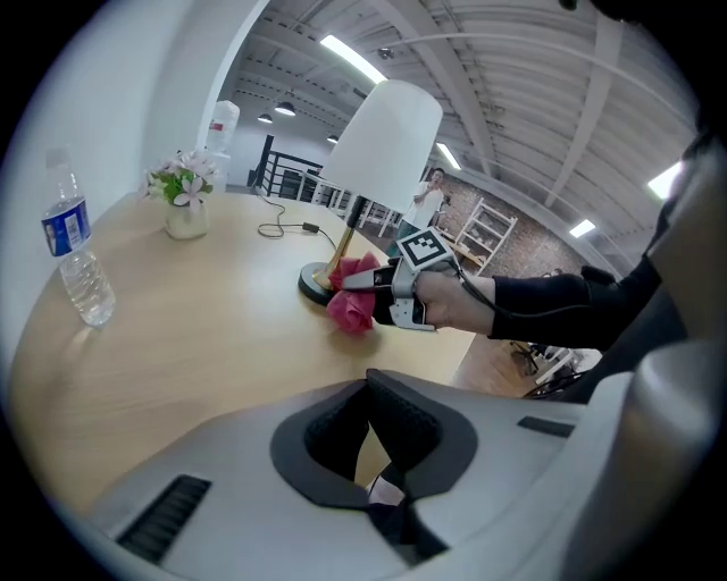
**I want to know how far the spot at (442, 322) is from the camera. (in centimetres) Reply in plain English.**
The spot at (442, 322) is at a depth of 22.6 centimetres.

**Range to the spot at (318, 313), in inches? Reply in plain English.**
The distance between the lens and the spot at (318, 313) is 12.1 inches.

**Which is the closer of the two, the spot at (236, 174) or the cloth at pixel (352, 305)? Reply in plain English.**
In the comparison between the spot at (236, 174) and the cloth at pixel (352, 305), the closer to the camera is the cloth at pixel (352, 305).

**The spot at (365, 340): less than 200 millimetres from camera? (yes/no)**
no

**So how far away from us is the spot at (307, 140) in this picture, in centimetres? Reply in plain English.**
Looking through the camera, the spot at (307, 140) is about 409.1 centimetres away.

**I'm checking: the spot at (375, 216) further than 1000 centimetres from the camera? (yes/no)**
no

